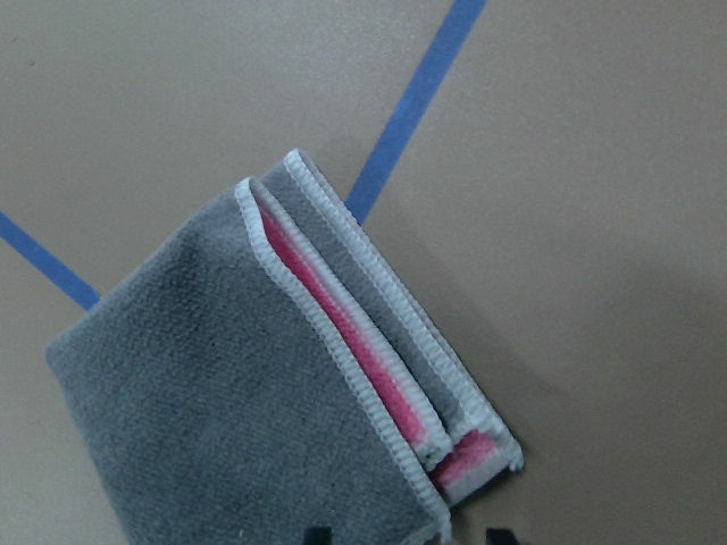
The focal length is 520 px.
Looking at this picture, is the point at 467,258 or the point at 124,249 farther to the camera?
the point at 124,249

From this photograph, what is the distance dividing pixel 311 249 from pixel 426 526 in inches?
3.61

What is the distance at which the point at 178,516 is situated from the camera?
0.568 ft

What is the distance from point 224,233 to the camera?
17.5cm

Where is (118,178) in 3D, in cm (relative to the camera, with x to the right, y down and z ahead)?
(-10.6, -4.0, 22.6)

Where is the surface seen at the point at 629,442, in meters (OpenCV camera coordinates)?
(0.075, 0.048, 0.147)

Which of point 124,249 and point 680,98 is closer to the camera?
point 680,98

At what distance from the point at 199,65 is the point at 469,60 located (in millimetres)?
111

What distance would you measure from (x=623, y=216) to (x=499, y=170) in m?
0.038

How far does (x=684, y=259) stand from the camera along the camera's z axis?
0.474ft

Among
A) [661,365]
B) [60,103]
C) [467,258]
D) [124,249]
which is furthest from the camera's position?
[60,103]

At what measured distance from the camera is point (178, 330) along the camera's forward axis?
0.179 meters

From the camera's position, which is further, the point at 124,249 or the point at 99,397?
the point at 124,249

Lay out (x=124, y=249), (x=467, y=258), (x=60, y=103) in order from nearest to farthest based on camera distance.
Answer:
(x=467, y=258) < (x=124, y=249) < (x=60, y=103)

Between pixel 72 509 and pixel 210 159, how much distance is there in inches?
6.36

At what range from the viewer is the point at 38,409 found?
0.236m

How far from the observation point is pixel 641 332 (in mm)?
147

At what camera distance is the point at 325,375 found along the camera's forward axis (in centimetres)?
16.6

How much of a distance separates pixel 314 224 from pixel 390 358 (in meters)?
0.051

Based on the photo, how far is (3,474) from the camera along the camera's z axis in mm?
242

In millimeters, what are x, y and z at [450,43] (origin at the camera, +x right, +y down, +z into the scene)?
(29, -75, 174)

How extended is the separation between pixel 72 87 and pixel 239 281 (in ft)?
0.473

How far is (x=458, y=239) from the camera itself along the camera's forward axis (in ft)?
0.555
